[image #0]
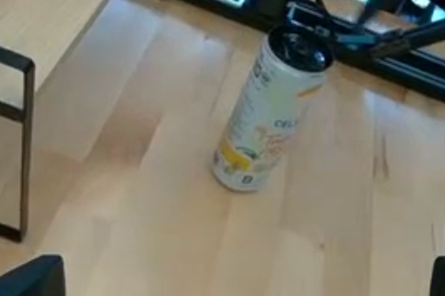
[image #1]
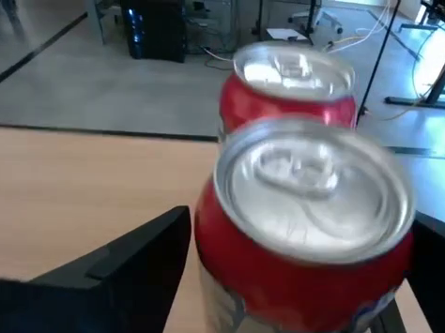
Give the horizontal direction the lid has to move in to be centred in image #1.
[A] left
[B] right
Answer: [A]
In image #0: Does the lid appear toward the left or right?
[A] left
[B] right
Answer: [B]
